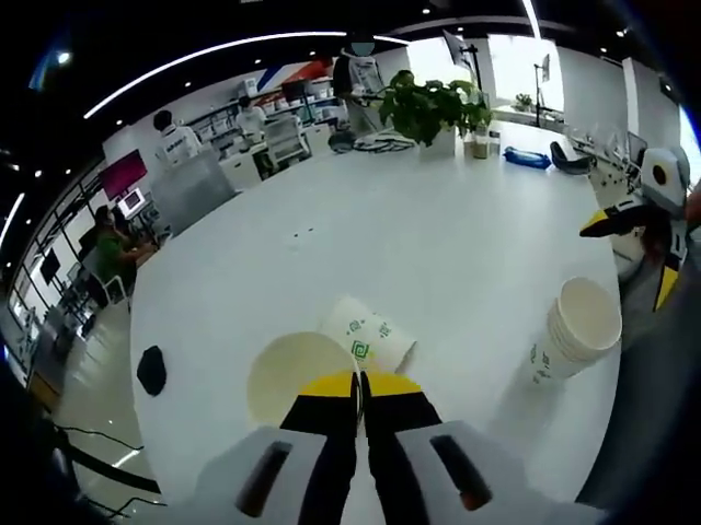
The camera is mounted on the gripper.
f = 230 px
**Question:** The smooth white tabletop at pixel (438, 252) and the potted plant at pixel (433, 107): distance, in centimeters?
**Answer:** 49.9 cm

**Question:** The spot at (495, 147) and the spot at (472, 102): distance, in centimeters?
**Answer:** 20.4 cm

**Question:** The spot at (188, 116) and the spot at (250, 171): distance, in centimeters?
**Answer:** 296.3 cm

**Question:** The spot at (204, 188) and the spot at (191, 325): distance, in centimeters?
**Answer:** 114.1 cm

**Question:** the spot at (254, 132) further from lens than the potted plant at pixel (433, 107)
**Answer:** Yes

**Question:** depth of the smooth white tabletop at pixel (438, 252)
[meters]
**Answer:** 0.350 m

